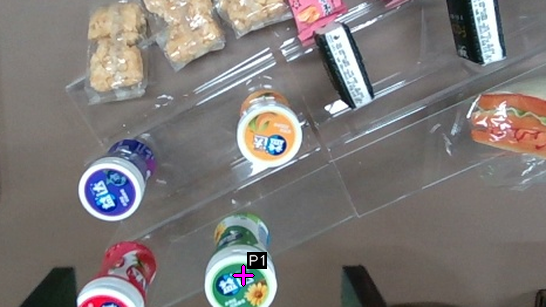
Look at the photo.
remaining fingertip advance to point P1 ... 17.6 cm.
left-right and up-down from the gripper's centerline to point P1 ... 1.0 cm right and 9.1 cm down.
